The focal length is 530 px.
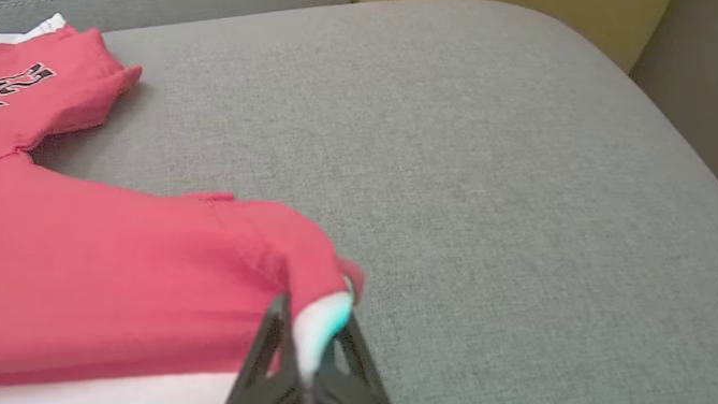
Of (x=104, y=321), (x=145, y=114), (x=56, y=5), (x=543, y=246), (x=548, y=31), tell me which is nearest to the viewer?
(x=104, y=321)

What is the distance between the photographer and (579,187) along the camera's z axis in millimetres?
282

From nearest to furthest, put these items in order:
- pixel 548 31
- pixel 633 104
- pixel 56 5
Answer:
pixel 633 104, pixel 548 31, pixel 56 5

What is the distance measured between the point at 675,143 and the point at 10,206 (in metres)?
0.35

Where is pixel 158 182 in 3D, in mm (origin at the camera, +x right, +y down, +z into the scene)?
(-97, -10, 251)

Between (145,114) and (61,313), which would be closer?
(61,313)

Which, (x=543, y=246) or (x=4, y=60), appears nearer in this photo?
(x=543, y=246)

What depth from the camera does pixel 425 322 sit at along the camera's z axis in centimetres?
21.6

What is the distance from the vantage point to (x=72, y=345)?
0.14m

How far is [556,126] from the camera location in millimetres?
315

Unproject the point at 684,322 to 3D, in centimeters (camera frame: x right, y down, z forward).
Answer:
(13.8, 5.2, 23.4)

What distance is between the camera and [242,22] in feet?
1.24

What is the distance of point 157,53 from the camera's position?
334mm

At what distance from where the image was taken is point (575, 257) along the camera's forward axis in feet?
0.82

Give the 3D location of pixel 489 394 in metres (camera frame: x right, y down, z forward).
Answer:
(0.050, 0.073, 0.200)

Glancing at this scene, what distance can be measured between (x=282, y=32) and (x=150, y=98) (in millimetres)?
107

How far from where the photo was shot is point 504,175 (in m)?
0.28

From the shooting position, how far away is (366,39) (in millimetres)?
361

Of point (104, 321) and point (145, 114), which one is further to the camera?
point (145, 114)

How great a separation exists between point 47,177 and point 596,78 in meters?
0.32

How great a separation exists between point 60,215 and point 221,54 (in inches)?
6.94

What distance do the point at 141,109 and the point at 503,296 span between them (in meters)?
0.21

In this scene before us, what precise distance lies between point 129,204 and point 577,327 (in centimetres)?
18.6
